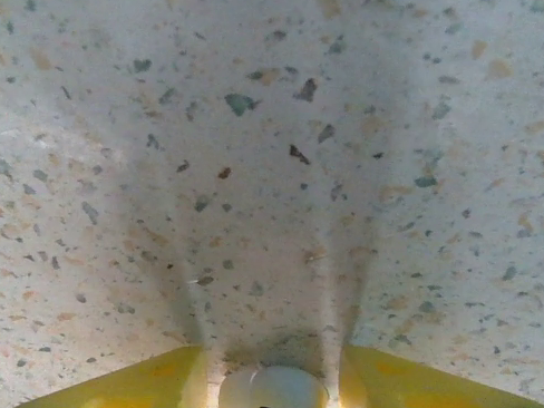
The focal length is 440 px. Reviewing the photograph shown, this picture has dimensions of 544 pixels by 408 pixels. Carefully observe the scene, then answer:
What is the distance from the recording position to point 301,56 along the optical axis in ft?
0.198

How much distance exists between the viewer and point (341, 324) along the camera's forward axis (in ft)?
0.285

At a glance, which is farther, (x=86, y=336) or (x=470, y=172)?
(x=86, y=336)

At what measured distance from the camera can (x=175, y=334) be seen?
0.294ft

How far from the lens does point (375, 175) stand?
0.070 metres

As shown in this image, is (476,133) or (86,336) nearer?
(476,133)

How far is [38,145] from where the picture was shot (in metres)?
0.068

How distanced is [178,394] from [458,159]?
58 millimetres

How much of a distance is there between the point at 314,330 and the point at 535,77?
5.8 cm

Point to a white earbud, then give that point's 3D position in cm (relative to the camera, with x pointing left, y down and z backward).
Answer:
(272, 404), at (0.0, 3.9, -8.4)

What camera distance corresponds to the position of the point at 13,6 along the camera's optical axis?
57 millimetres

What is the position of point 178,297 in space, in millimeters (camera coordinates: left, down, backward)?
(18, 18, -84)

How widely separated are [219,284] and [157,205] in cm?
2.0

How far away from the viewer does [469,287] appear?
0.266 feet

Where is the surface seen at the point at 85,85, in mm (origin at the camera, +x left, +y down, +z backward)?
(27, -17, -63)

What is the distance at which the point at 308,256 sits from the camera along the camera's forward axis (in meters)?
0.078

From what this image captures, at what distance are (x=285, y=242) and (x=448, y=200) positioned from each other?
28 mm

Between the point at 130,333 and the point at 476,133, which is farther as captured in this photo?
the point at 130,333
